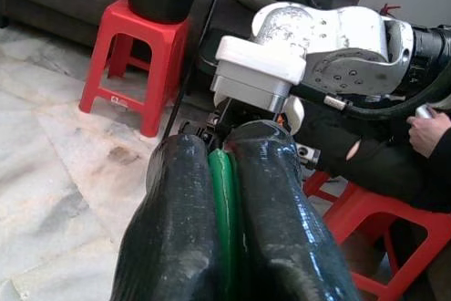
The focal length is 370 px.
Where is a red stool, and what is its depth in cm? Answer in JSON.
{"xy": [359, 207], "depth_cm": 95.4}
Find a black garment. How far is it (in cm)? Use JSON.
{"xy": [387, 168], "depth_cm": 85.6}
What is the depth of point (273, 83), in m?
0.212
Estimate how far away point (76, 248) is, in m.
1.024
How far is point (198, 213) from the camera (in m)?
0.062
